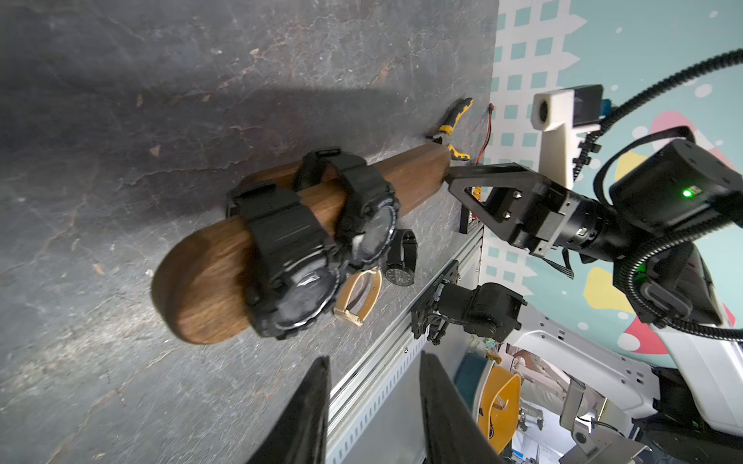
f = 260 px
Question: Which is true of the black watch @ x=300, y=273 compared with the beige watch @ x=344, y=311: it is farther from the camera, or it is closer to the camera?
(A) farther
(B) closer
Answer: (B)

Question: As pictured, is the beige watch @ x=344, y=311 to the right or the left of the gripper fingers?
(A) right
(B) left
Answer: (B)

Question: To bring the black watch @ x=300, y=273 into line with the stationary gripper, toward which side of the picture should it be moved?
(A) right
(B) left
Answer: (A)

